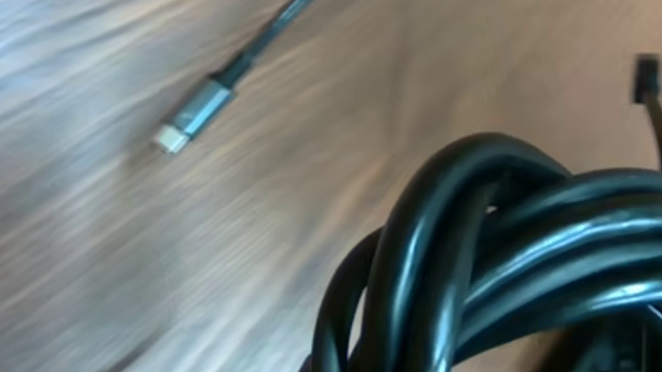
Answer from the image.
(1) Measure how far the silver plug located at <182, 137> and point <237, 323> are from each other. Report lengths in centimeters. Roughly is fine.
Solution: 9 cm
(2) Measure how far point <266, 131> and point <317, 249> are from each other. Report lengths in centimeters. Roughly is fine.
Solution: 7 cm
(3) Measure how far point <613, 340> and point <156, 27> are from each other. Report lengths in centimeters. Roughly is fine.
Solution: 35 cm
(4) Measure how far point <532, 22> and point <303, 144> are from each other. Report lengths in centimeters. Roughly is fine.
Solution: 19 cm
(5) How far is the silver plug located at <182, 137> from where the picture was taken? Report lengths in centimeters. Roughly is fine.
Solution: 24 cm
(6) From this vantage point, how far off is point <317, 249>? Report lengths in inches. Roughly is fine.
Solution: 11 in
